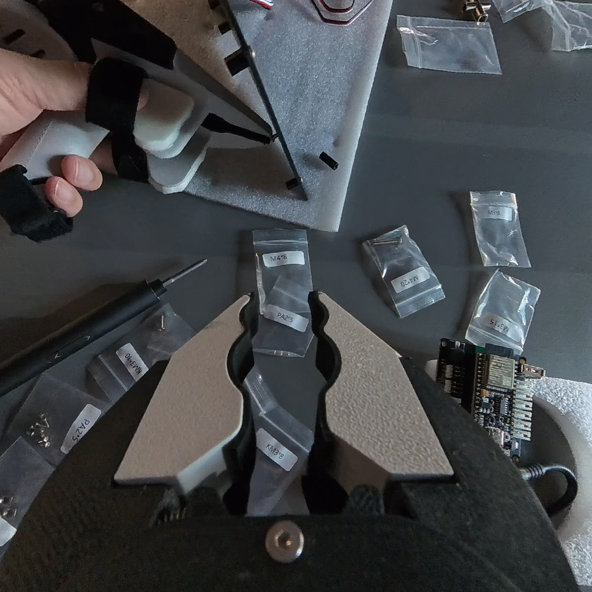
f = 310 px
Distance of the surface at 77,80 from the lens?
~164 millimetres.
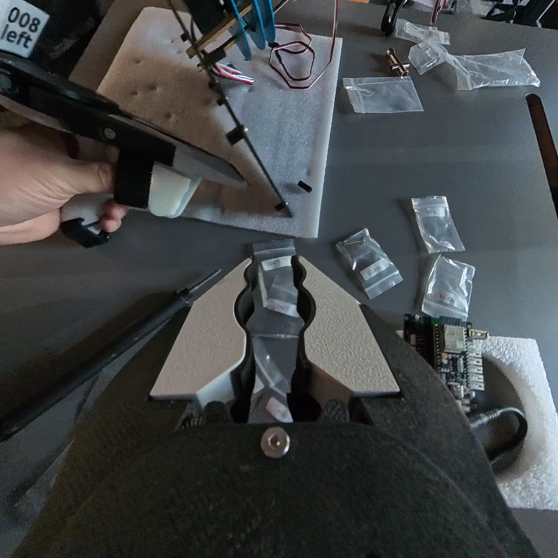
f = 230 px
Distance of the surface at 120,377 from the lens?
~68 millimetres.
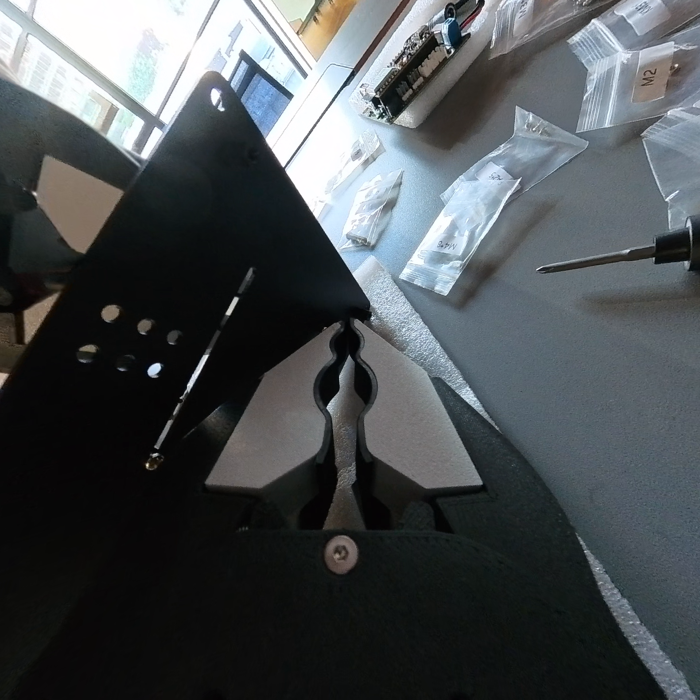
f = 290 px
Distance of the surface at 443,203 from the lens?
~176 millimetres.
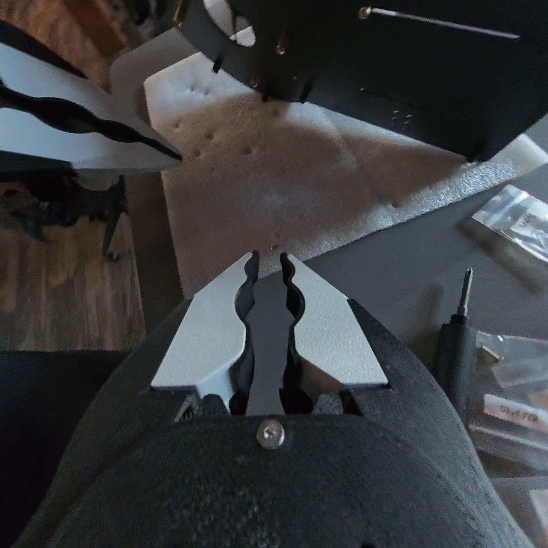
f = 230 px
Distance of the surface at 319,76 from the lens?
~172 millimetres.
